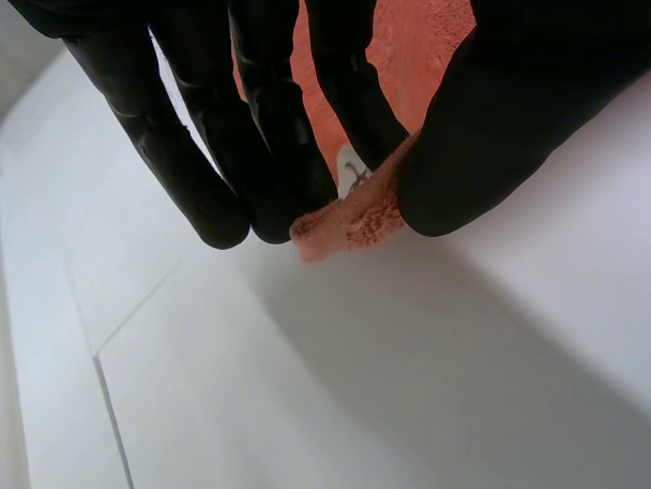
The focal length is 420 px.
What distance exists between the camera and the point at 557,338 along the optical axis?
0.168 metres

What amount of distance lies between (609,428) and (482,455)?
0.048m

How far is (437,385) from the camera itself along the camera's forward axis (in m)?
0.187

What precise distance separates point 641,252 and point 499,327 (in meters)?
0.061

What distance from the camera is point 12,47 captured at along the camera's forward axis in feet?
1.913

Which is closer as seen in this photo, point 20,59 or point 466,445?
point 466,445

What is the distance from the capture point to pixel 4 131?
23.20 inches

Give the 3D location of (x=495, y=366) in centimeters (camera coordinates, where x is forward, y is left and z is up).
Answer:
(17.7, -7.2, -5.2)

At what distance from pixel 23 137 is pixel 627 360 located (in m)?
0.682

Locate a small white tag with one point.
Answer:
(351, 163)

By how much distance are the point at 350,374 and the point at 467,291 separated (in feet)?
0.230

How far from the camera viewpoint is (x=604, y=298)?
16.4cm

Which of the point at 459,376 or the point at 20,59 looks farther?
the point at 20,59

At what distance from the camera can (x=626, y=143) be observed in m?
0.175

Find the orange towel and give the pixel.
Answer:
[351,220]

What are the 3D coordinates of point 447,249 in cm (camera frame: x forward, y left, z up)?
(20.1, -5.8, -0.2)

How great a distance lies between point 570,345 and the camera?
16.5 cm

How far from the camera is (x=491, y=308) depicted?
0.604ft
